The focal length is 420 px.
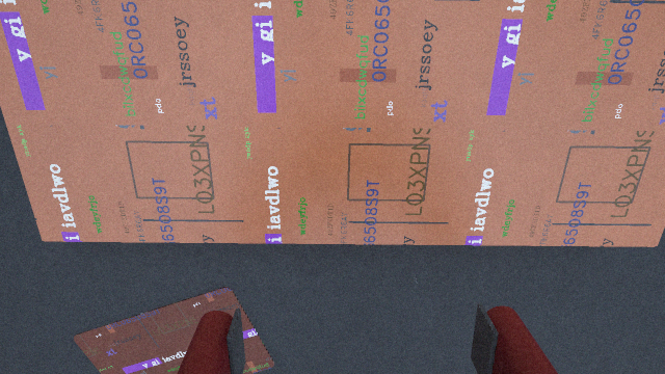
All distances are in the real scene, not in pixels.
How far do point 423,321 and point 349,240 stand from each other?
7.3 centimetres

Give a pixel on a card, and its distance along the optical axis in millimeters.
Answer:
(166, 338), 207 millimeters

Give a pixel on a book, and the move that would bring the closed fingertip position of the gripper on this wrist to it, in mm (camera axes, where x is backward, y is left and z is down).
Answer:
[339, 121], offset (-2, 7, -71)

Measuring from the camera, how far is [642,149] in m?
0.15

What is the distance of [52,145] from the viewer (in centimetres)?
14.6

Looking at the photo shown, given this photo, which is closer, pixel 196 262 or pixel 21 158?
pixel 21 158

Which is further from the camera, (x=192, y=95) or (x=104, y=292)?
(x=104, y=292)

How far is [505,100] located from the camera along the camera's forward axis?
14.0 centimetres

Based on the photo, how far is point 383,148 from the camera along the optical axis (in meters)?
0.15

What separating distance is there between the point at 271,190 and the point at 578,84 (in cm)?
10.9

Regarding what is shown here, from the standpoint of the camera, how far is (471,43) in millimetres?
132

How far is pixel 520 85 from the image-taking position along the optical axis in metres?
0.14

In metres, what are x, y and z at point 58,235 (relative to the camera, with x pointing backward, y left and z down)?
(-0.160, 0.104, 0.018)

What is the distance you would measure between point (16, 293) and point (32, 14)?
0.445 ft

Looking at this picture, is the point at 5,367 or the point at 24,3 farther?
the point at 5,367

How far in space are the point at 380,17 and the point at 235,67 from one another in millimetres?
48

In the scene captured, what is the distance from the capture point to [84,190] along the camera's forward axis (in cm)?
15.2

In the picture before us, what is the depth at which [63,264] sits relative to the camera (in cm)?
19.0

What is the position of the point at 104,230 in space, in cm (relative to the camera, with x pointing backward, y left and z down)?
(-15.9, 8.6, 1.6)
